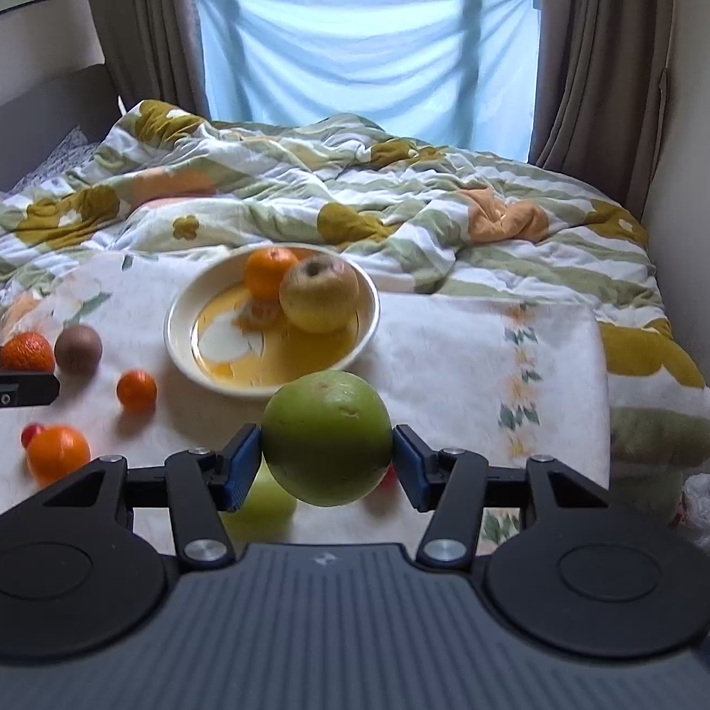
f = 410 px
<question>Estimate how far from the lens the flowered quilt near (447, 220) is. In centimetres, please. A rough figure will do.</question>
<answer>76</answer>
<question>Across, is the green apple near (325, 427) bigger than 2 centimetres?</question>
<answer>yep</answer>
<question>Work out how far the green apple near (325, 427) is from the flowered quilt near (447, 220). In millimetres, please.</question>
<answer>735</answer>
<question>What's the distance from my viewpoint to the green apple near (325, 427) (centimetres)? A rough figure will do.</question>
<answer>12</answer>
